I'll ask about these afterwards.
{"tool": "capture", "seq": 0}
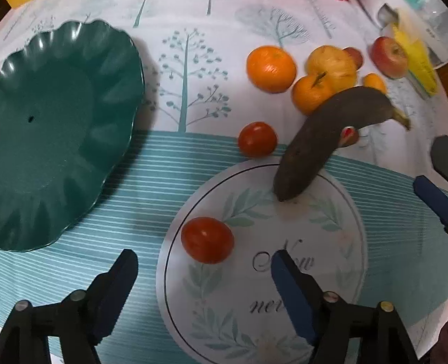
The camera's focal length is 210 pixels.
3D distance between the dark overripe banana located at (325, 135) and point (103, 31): 219 millimetres
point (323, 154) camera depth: 146 millimetres
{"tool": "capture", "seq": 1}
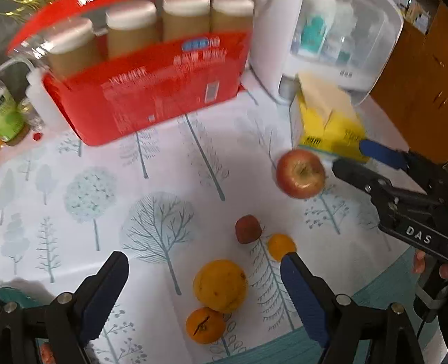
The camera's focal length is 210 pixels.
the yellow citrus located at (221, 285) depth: 176 millimetres
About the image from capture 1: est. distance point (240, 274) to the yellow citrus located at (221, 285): 22 millimetres
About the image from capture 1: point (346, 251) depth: 252 millimetres
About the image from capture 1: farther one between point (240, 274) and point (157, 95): Point (157, 95)
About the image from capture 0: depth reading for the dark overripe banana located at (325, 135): 143 millimetres
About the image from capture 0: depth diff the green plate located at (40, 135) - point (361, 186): -50 millimetres
